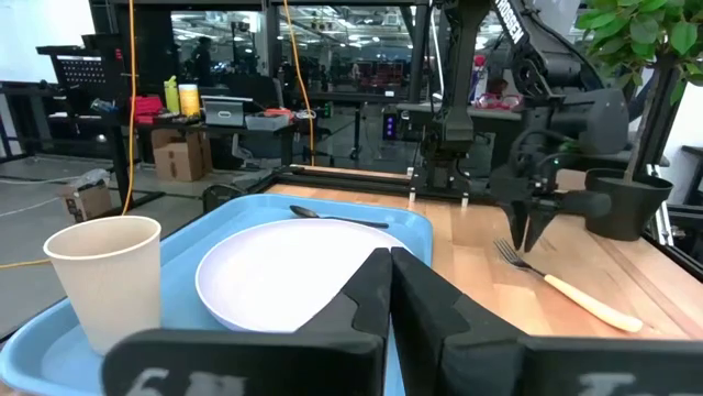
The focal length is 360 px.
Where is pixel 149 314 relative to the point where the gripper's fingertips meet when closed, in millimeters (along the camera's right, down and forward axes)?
(-198, 84, 214)

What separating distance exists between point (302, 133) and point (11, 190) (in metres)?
2.957

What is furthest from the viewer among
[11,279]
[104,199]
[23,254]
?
[104,199]

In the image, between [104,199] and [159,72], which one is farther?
[159,72]

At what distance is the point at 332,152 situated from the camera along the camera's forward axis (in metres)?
3.843

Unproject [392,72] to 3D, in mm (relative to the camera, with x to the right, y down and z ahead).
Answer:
(387, -1311, 3609)

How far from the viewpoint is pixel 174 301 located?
0.394 metres

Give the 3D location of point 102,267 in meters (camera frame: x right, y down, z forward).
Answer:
(-0.197, 0.052, 0.275)

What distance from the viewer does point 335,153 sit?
3.847 meters

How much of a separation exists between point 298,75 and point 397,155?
129.6 centimetres

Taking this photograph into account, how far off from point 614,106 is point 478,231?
0.274 metres

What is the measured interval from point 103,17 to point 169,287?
3.630 meters

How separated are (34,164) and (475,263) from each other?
5291 mm

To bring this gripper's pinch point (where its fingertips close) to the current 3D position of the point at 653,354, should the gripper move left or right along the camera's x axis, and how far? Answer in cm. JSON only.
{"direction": "right", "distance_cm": 1.9}

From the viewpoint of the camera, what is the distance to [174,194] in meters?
3.320

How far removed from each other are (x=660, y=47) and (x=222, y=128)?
2057mm

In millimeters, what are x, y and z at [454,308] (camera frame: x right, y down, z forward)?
(19, 20, 67)

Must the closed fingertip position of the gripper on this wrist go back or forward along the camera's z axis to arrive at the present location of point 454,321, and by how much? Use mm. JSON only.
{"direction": "back", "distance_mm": 48}

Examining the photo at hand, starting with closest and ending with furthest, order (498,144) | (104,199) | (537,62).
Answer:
(537,62)
(498,144)
(104,199)

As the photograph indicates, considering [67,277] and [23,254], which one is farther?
[23,254]

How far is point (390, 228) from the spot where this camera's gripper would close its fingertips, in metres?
0.479

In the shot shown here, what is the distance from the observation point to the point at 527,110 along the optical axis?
50.2cm

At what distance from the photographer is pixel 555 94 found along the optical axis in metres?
0.459

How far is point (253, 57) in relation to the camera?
3.682 meters

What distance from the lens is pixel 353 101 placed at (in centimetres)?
363.7

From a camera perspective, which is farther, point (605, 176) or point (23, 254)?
point (23, 254)

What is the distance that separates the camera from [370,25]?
11.609ft
